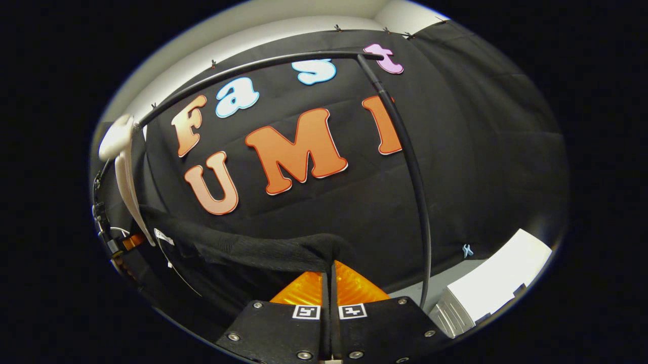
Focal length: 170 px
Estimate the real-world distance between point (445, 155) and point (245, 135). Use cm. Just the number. 102.4
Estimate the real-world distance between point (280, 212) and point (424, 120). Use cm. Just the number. 89.4
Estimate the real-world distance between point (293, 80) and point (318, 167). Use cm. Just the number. 49.3
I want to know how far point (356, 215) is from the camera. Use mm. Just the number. 742
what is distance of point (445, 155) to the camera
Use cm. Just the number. 69.7
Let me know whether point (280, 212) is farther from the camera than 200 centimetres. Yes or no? No
